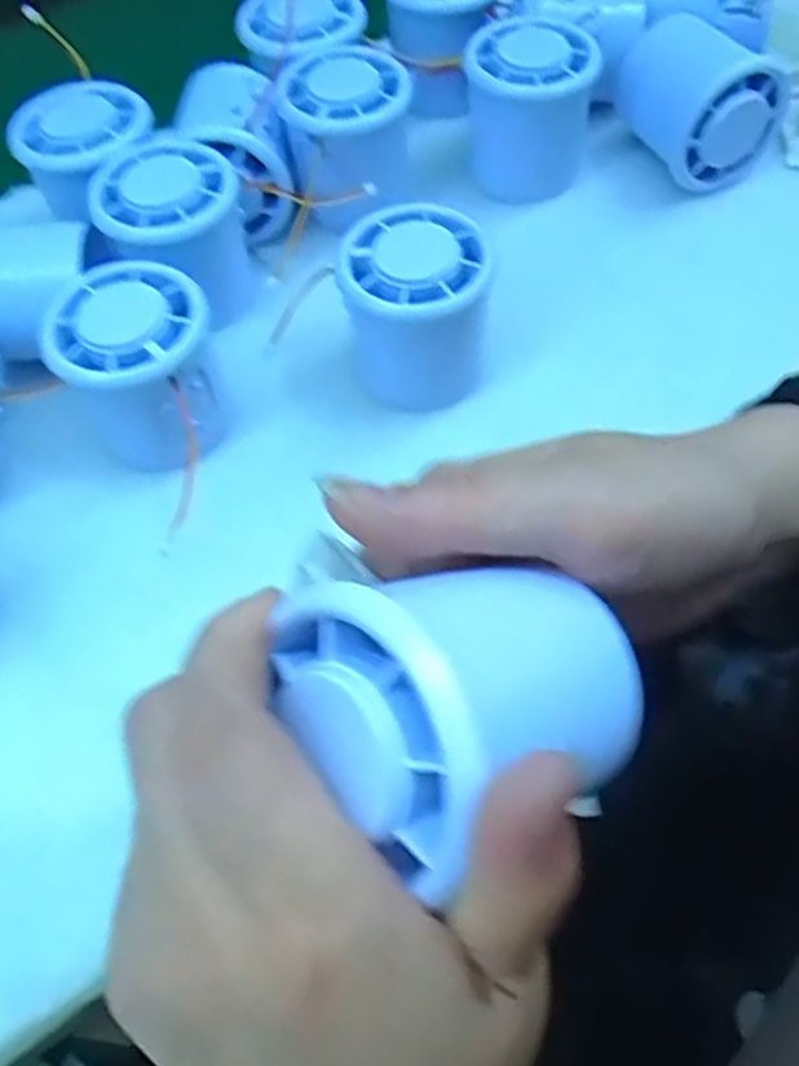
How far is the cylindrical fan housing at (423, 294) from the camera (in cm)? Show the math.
Endpoints: (413, 203), (412, 411)
Actual span ≈ 7.8 cm
Apparent span = √((413 - 412)² + (411 - 203)²) = 208 px
Focal length ≈ 850 px
Distance from the camera = focal length × actual span / apparent span = 850 × 7.8 / 208 = 31.9 cm
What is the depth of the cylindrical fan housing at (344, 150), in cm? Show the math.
Endpoints: (344, 45), (344, 231)
Actual span ≈ 8.0 cm
Apparent span = 231 - 45 = 186 px
Distance from the camera = focal length × actual span / apparent span = 850 × 8.0 / 186 = 36.6 cm
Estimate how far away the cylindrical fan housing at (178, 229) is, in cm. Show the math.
Endpoints: (213, 149), (213, 328)
Actual span ≈ 7.3 cm
Apparent span = 328 - 149 = 179 px
Distance from the camera = focal length × actual span / apparent span = 850 × 7.3 / 179 = 34.7 cm
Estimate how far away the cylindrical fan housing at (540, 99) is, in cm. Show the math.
Endpoints: (532, 16), (532, 202)
Actual span ≈ 8.2 cm
Apparent span = 202 - 16 = 186 px
Distance from the camera = focal length × actual span / apparent span = 850 × 8.2 / 186 = 37.5 cm
